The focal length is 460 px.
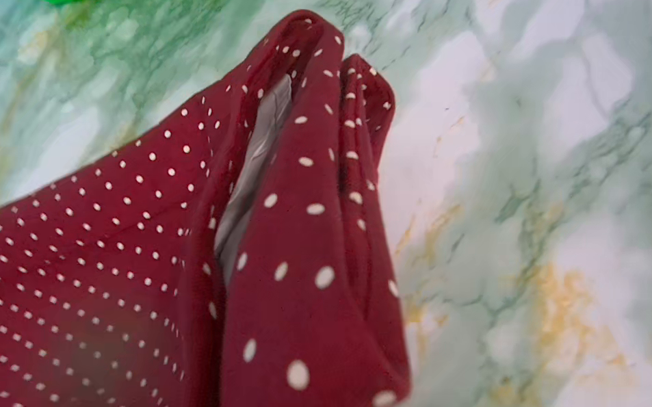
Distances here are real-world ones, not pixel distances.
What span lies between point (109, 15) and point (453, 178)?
0.27m

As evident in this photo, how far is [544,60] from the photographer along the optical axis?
0.22m

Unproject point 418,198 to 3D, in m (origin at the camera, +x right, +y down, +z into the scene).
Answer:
(0.037, -0.003, 0.210)

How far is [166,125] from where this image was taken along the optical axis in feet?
0.70

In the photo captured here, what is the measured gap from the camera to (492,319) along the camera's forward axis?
0.19 m

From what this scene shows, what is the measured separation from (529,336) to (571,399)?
2.1 centimetres

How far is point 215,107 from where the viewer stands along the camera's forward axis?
0.21 metres

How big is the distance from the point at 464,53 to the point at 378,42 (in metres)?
0.04

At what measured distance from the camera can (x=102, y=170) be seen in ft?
0.73

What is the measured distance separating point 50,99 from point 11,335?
0.531 ft

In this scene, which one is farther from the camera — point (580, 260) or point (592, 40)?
point (592, 40)

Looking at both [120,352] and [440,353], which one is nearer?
[440,353]

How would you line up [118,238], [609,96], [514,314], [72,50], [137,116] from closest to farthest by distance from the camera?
[514,314]
[609,96]
[118,238]
[137,116]
[72,50]

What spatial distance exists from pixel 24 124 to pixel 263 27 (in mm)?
189

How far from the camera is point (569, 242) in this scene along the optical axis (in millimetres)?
190

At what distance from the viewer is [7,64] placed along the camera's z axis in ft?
1.09

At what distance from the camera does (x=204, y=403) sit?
89mm

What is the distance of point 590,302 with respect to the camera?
182 mm

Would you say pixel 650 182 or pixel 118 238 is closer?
pixel 650 182

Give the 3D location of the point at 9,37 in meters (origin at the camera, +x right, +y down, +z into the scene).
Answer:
(-0.273, -0.135, 0.348)

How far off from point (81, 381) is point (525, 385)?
0.19 meters

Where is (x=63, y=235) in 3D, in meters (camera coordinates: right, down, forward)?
(-0.144, 0.017, 0.230)

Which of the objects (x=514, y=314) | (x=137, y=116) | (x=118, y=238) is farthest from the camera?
(x=137, y=116)
